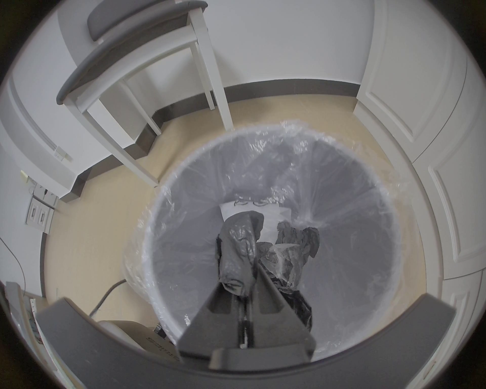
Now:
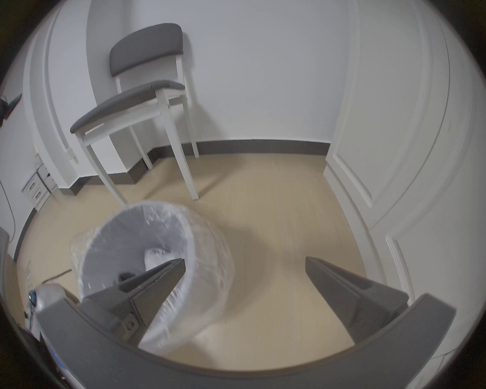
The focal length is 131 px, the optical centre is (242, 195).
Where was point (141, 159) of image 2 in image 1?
[146, 124]
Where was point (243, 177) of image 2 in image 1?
[278, 120]
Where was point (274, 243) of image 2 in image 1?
hidden
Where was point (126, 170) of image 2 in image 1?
[133, 141]
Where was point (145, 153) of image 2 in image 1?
[150, 117]
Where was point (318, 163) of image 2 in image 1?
[345, 103]
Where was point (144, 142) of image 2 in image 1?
[145, 105]
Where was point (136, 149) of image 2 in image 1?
[137, 114]
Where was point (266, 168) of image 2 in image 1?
[298, 109]
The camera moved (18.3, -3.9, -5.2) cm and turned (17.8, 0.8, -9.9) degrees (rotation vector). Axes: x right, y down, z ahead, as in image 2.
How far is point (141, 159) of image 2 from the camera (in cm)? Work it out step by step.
In image 1: (146, 124)
Lens distortion: too large to triangulate
Estimated depth ≈ 68.0 cm
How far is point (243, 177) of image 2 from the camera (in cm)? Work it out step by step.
In image 1: (278, 120)
Lens distortion: too large to triangulate
Estimated depth ≈ 62.8 cm
